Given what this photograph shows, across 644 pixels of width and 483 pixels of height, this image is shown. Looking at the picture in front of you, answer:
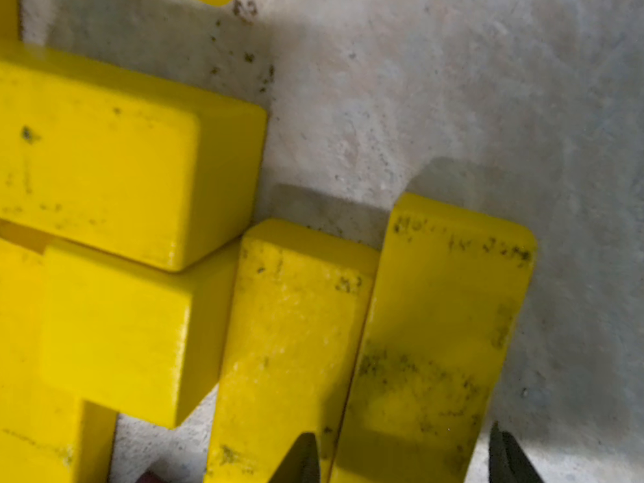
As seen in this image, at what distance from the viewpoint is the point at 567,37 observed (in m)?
0.083

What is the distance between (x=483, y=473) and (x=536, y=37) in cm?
10.3

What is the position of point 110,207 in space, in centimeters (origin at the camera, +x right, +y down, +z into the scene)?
(-3.9, -0.7, 9.1)

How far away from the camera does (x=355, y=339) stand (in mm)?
99

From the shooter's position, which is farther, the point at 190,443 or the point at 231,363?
the point at 190,443

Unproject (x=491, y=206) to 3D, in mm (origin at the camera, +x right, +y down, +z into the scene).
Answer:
(40, -8, 97)

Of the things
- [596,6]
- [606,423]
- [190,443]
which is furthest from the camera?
[190,443]

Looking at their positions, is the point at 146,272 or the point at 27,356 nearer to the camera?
the point at 146,272

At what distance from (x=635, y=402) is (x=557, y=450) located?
23 mm

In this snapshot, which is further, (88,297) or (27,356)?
(27,356)

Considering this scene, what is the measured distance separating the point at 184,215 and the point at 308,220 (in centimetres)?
3.2

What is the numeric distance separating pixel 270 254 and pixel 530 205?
60mm

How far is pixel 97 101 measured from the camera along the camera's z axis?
0.283 ft

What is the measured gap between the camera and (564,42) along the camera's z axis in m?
0.083

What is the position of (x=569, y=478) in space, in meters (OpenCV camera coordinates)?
(0.065, 0.058, 0.110)

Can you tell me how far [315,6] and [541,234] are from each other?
0.071m

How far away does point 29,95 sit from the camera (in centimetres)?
9.0

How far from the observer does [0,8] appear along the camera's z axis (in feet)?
0.360

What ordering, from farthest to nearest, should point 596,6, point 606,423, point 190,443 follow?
point 190,443, point 606,423, point 596,6

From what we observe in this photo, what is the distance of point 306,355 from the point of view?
103 millimetres

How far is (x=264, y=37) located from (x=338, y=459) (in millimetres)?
93

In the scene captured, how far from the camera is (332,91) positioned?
100mm

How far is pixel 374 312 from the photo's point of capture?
0.096m
